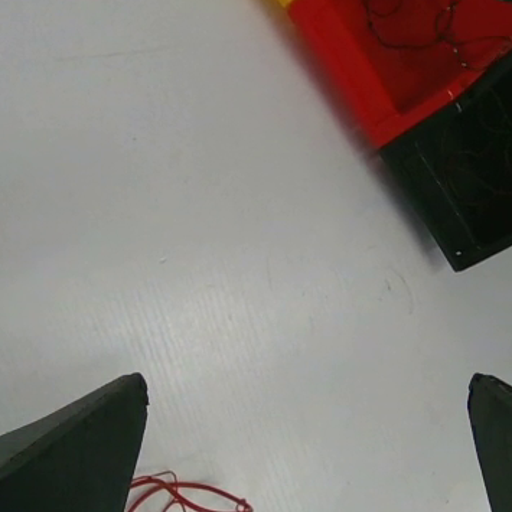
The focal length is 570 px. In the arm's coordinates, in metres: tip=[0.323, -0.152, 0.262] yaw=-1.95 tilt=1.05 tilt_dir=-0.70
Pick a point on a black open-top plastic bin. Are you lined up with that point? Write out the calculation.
Black open-top plastic bin: at (492, 162)
Going straight down, the gripper lands at: (125, 376)
Error right in the image: about 0.314 m
Error up in the image: about 0.194 m
Image right, in the arm's axes = (cos(yaw), sin(yaw)) = (cos(-1.95), sin(-1.95)) = (-0.370, -0.929)
Image up, in the arm's axes = (-sin(yaw), cos(yaw)) = (0.929, -0.370)
Move = error right * image right + error up * image up = 0.314 * (-0.370, -0.929) + 0.194 * (0.929, -0.370) = (0.064, -0.363) m
Target = tip + move = (0.323, -0.152) + (0.064, -0.363) = (0.387, -0.515) m
Length of the move = sqrt(0.064^2 + (-0.363)^2) = 0.369 m
Lined up (within 0.02 m)? 0.369 >= 0.02, so no
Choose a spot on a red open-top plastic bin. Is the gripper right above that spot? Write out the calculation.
Red open-top plastic bin: at (377, 88)
Going straight down, the gripper lands at: (125, 376)
Error right in the image: about 0.163 m
Error up in the image: about 0.211 m
Image right, in the arm's axes = (cos(yaw), sin(yaw)) = (cos(-1.95), sin(-1.95)) = (-0.370, -0.929)
Image up, in the arm's axes = (-sin(yaw), cos(yaw)) = (0.929, -0.370)
Move = error right * image right + error up * image up = 0.163 * (-0.370, -0.929) + 0.211 * (0.929, -0.370) = (0.136, -0.229) m
Target = tip + move = (0.323, -0.152) + (0.136, -0.229) = (0.459, -0.381) m
Length of the move = sqrt(0.136^2 + (-0.229)^2) = 0.266 m
Lined up (within 0.02 m)? 0.266 >= 0.02, so no
